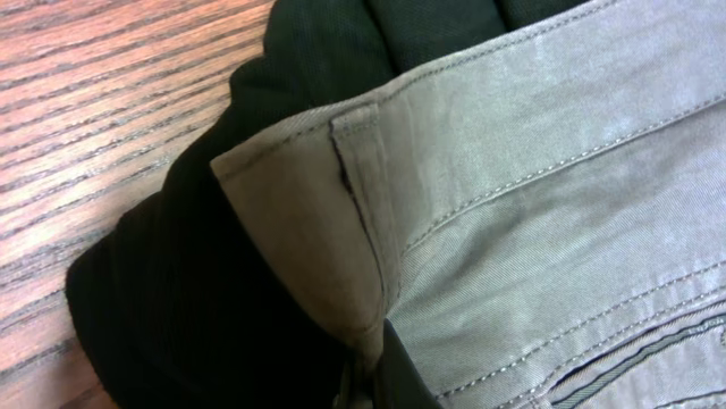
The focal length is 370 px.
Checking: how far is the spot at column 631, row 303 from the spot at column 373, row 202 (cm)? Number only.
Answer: 9.3
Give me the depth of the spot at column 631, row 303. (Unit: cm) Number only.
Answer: 11.5
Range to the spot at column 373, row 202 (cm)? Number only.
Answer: 8.8
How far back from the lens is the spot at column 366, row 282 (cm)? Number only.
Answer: 8.5
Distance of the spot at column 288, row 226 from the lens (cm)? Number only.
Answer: 8.1
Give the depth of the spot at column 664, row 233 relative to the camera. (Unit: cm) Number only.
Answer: 11.7
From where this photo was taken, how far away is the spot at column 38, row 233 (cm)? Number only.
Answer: 7.9
